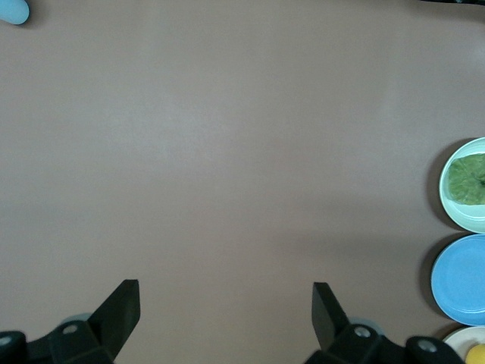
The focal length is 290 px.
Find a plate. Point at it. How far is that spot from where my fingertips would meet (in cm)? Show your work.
Where the fingertips would meet: at (226, 296), depth ≈ 16.4 cm
Plate: at (458, 268), depth ≈ 62.0 cm
Forward = object depth - fingertip depth = 62.0 - 16.4 = 45.6 cm
Right of the fingertips ≈ 46.6 cm
Down from the fingertips ≈ 11.6 cm
Straight-line distance = √(forward² + right² + down²) = √(45.6² + 46.6² + 11.6²) = 66.2 cm
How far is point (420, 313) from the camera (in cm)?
64.1
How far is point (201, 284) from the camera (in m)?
0.66
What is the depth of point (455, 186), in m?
0.61
